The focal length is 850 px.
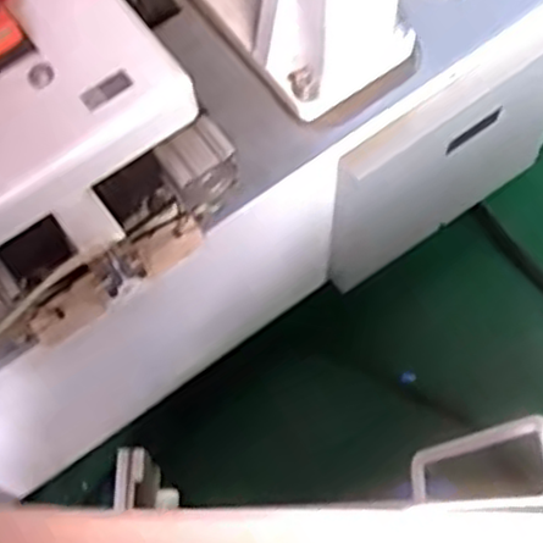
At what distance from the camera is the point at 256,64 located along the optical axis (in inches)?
39.27

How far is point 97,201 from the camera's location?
2.542 feet

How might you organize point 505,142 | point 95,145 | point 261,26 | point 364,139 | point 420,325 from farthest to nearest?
point 420,325 > point 505,142 > point 364,139 > point 261,26 > point 95,145

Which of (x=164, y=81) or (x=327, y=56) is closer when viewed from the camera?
(x=164, y=81)

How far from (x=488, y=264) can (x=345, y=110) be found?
55.0 centimetres

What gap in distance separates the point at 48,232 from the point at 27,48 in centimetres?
17.5

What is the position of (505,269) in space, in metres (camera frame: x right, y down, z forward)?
(0.395, -0.004, 1.425)

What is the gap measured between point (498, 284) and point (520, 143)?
0.26m

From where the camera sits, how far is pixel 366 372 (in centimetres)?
149.5

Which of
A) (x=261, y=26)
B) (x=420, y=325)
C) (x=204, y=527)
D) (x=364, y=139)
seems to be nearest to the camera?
(x=204, y=527)

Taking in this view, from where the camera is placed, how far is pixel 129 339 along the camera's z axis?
1.07m

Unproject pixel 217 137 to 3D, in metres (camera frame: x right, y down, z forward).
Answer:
(-0.050, -0.125, 0.791)

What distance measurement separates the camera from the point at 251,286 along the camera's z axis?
3.843 feet

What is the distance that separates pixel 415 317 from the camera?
1471 mm

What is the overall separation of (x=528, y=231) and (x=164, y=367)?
2.311 feet

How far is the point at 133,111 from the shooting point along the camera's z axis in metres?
0.71

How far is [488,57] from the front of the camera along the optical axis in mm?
1057

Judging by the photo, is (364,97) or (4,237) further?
(364,97)

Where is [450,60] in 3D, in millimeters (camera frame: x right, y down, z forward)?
(220, -259, 1040)

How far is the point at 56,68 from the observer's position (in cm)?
72.4

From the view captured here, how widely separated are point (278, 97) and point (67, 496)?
0.78m

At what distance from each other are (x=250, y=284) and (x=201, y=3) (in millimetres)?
374
